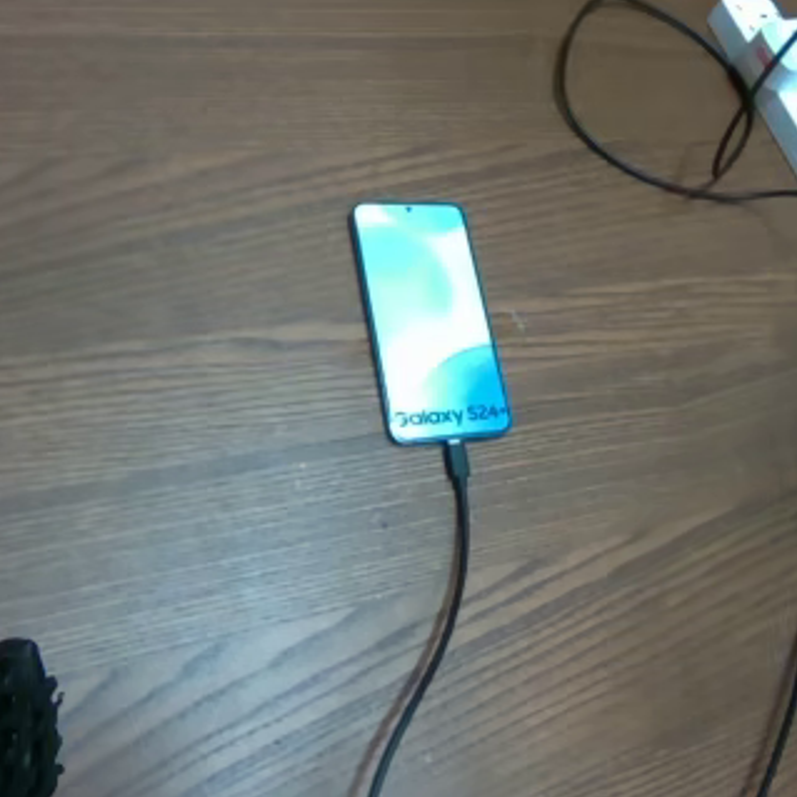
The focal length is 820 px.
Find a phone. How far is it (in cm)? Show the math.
Pixel: (443, 396)
Endpoints: (371, 330), (484, 309)
Size in the image = sqrt((484 - 371)^2 + (330 - 309)^2) = 115 px
Real size: about 7.3 cm
Distance = focal length * real size / size in the image = 820 * 7.3 / 115 = 52.1 cm
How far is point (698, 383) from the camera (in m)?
0.55
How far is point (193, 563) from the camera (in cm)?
40.3
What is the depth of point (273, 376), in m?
0.45
